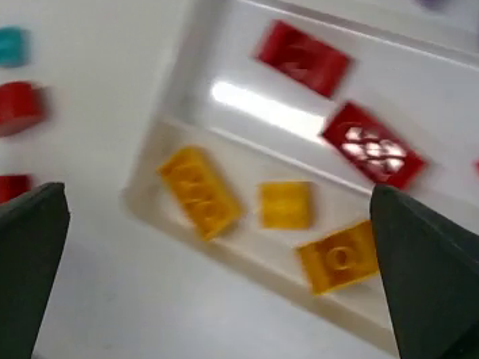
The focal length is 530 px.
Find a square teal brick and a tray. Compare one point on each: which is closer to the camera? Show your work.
Square teal brick: at (7, 48), depth ~ 46.4 cm
Tray: at (462, 104), depth ~ 32.9 cm
Compare the depths: 32.9 < 46.4
Closer: tray
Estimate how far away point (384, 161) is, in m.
0.324
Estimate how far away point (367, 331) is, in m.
0.343
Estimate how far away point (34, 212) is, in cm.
12.6
